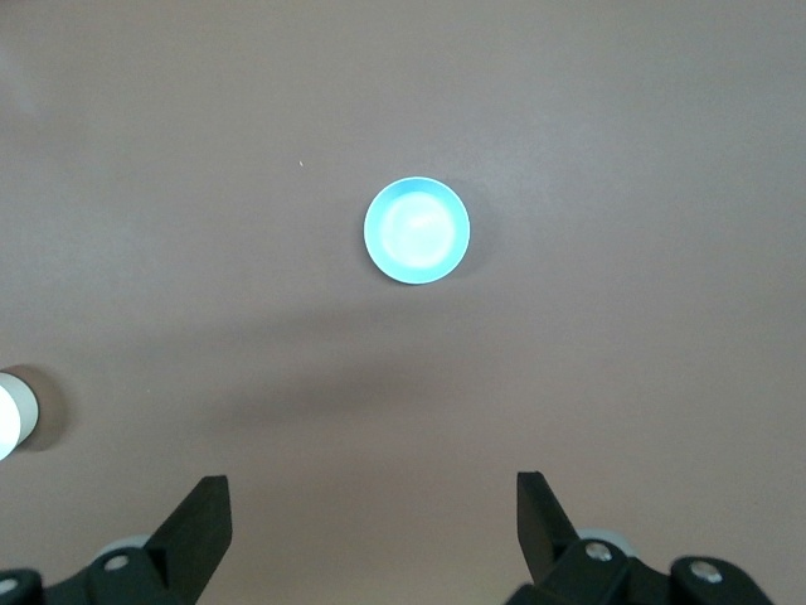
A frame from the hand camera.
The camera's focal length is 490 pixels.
I'd like the distance from the camera to the blue bowl.
Answer:
About 592 millimetres from the camera.
70 millimetres wide hole, the blue bowl pass or not
Answer:
nope
